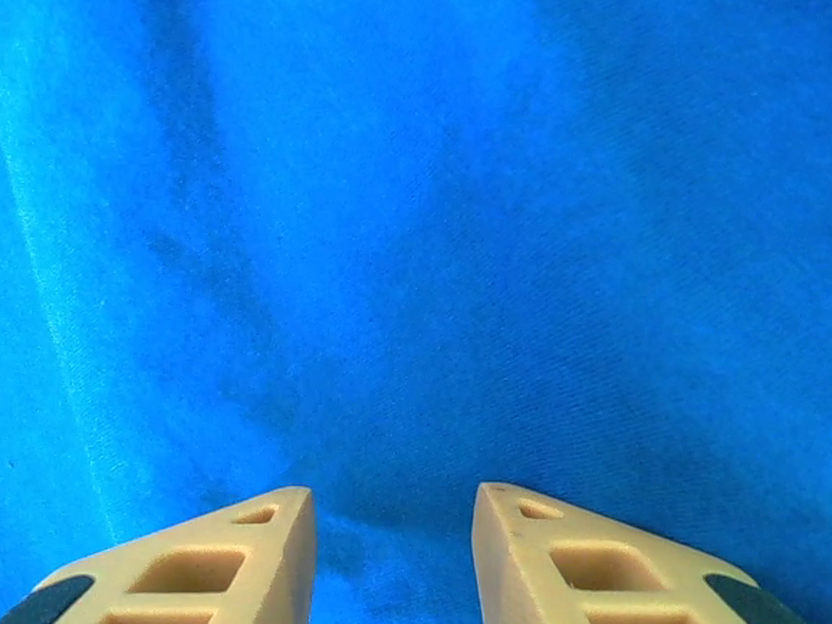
end effector tip to the blue cloth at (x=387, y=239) distance: 45 millimeters
